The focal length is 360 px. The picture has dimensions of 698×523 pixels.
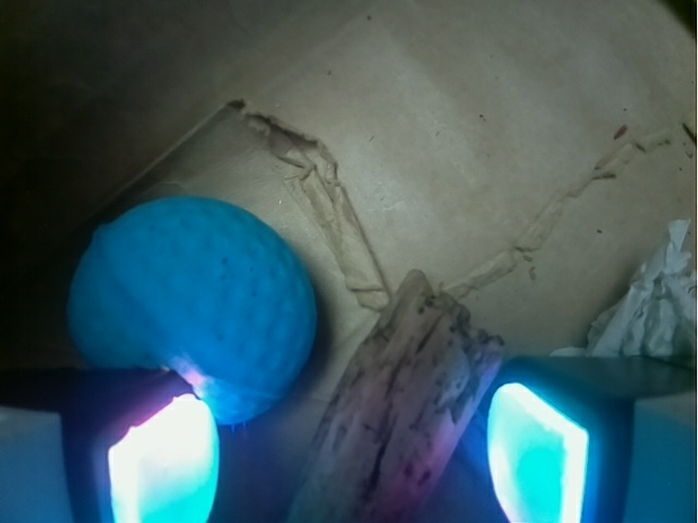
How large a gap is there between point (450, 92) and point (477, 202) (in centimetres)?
2.5

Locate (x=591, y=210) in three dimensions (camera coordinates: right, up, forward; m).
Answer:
(0.055, 0.012, 0.073)

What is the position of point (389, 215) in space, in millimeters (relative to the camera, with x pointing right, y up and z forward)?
(13, 11, 78)

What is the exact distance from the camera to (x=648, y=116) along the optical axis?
72 mm

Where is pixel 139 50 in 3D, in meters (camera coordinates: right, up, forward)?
(-0.041, 0.046, 0.073)

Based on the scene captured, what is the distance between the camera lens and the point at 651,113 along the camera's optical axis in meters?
0.072

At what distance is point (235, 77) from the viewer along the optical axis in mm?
80

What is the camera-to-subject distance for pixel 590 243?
0.239ft

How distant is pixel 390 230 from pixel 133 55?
67mm

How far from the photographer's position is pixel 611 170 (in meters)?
0.072

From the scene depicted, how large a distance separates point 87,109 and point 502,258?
0.095 m

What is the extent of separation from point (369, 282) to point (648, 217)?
61mm

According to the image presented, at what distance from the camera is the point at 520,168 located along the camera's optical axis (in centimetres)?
7.5

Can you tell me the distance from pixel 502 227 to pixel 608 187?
25 mm

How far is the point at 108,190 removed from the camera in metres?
0.081

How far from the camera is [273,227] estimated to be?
0.079m

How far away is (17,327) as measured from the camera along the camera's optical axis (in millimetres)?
84

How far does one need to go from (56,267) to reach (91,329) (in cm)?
3.1
